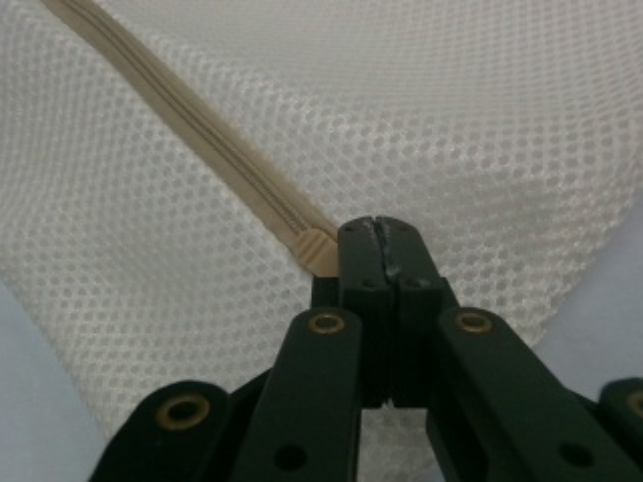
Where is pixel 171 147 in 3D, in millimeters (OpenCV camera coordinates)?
(-38, -24, 114)

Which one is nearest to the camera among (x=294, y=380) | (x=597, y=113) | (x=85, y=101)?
(x=294, y=380)

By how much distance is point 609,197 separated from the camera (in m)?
0.090

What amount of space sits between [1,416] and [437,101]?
152 millimetres

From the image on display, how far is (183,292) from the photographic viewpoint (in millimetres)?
105

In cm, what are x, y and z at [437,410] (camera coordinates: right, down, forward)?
(2.0, 2.9, 7.2)

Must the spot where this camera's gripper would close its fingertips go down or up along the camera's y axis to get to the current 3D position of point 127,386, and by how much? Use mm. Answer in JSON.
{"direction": "down", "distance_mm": 26}

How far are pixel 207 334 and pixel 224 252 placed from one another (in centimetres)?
1.9

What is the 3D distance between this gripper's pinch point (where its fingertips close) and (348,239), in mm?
25

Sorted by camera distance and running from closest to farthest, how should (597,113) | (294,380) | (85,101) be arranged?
(294,380) < (597,113) < (85,101)

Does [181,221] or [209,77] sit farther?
[209,77]

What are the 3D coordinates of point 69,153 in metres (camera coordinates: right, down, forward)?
(-0.070, -0.025, 0.126)

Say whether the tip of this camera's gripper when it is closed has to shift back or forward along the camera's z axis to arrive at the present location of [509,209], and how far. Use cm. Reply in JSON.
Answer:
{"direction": "back", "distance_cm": 2.1}

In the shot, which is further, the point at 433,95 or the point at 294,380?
the point at 433,95

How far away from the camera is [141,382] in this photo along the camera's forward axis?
99mm

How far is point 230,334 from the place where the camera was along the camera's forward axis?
0.324 ft

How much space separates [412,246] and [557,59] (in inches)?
3.50

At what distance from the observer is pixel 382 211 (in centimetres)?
9.9

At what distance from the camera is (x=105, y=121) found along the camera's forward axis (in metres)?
0.123

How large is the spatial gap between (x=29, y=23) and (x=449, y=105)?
13.0cm

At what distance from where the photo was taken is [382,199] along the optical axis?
3.91 inches

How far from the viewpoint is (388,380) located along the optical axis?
7.7cm

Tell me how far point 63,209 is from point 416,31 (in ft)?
0.417

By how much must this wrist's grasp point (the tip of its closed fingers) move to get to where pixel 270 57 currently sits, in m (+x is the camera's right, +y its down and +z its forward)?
(-0.032, -0.063, 0.024)

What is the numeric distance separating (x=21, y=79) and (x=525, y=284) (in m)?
0.155

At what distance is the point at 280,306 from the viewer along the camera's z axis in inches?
3.80
